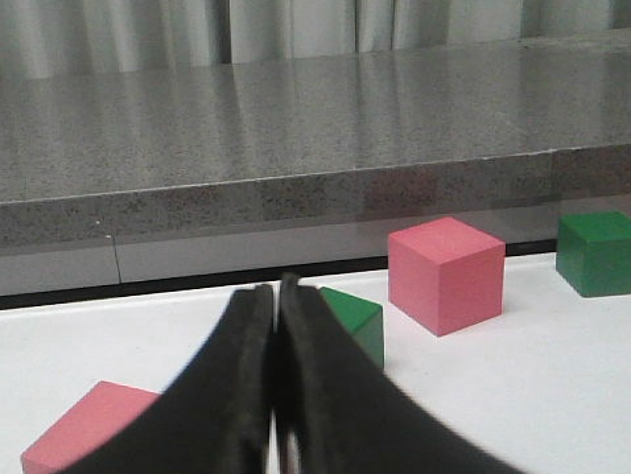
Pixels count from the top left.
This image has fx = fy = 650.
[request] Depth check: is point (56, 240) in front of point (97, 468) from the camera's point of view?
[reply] Nope.
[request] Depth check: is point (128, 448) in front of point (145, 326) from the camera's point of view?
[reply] Yep.
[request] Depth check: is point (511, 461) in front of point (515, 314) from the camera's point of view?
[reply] Yep.
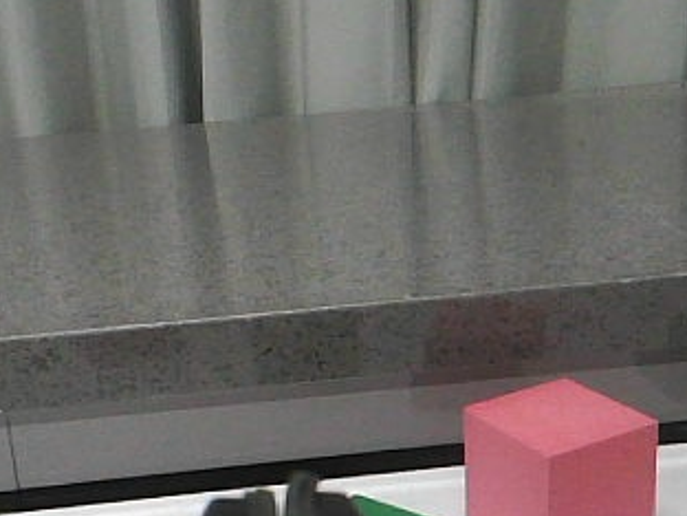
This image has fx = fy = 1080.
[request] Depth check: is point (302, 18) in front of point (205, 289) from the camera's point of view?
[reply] Nope.
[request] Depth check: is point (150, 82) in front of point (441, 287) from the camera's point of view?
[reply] Nope.
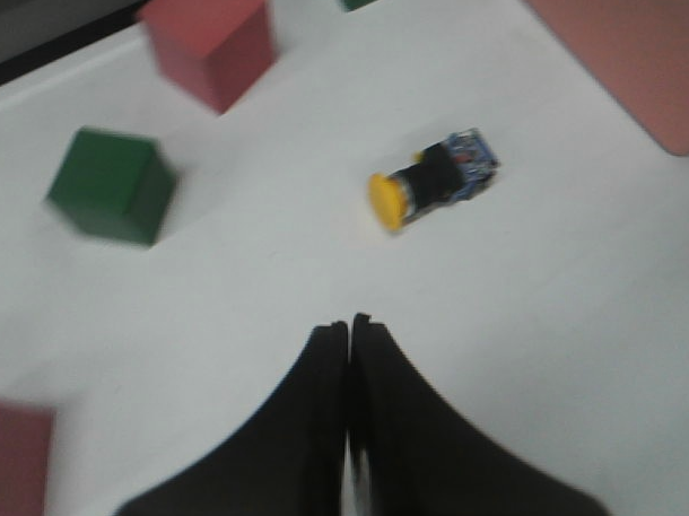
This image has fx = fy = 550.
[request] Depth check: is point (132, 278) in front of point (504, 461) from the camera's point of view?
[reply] Nope.
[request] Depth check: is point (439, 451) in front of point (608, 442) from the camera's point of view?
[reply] Yep.
